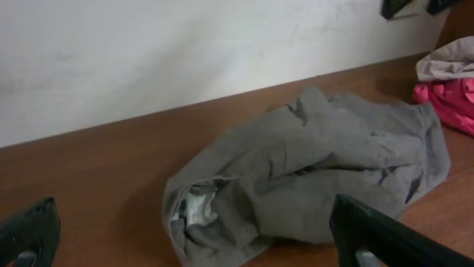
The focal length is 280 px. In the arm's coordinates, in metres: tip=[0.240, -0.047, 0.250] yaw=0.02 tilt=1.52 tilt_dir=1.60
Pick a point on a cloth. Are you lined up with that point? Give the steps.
Cloth: pixel (324, 148)
Spot straight below the gripper: below the image
Error right in the image ≈ 0.164 m
Error up in the image ≈ 0.249 m
Image right, in the arm's axes = (cos(yaw), sin(yaw)) = (cos(0.02), sin(0.02)) = (1.000, 0.020)
Image up, in the arm's axes = (-sin(yaw), cos(yaw)) = (-0.020, 1.000)
Move = error right * image right + error up * image up = 0.164 * (1.000, 0.020) + 0.249 * (-0.020, 1.000) = (0.159, 0.252) m
Goal = tip + move = (0.240, -0.047) + (0.159, 0.252) = (0.399, 0.205) m
Distance to move = sqrt(0.159^2 + 0.252^2) = 0.298 m
Lined up (within 0.02 m)? 0.298 >= 0.02, so no
